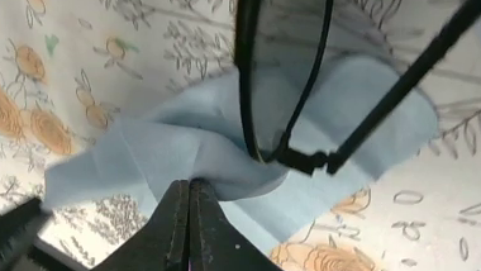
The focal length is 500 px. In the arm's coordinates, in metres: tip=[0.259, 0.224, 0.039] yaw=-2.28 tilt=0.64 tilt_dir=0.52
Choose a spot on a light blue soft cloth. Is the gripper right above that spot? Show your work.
Light blue soft cloth: pixel (190, 138)
Where the gripper would land: (207, 172)
Offset right in the image ≈ -0.009 m
Offset up in the image ≈ 0.006 m
Image right, in the arm's axes = (cos(yaw), sin(yaw)) = (cos(-2.28), sin(-2.28)) = (-0.651, -0.759)
Image up, in the arm's axes = (-sin(yaw), cos(yaw)) = (0.759, -0.651)
Move = offset right × image right + offset up × image up = -0.009 × (-0.651, -0.759) + 0.006 × (0.759, -0.651) = (0.010, 0.003) m
New position = tip + move = (0.259, 0.224) + (0.010, 0.003) = (0.269, 0.227) m
Length of the move = √(0.010² + 0.003²) = 0.010 m
Lined up (within 0.02 m)? 0.010 < 0.02, so yes
